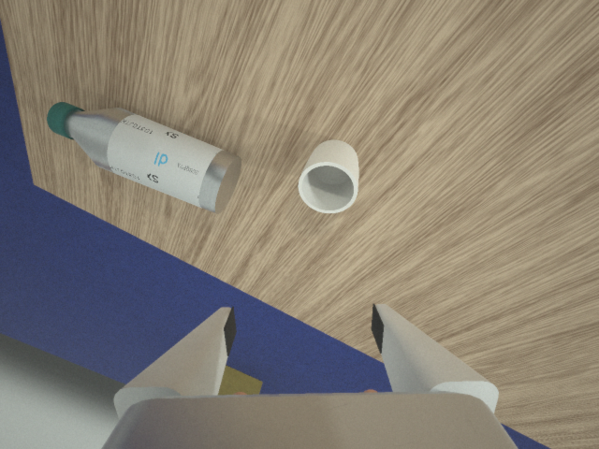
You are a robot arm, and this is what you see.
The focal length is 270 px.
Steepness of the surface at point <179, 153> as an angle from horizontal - 58 degrees
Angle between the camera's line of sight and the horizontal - 49 degrees
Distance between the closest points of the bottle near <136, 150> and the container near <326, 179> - 0.062 metres
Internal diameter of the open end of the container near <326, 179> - 0.042 metres
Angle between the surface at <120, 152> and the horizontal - 22 degrees
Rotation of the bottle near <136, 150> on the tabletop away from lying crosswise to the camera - 19 degrees
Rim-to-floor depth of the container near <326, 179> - 0.040 metres
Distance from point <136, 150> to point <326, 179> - 0.165 metres
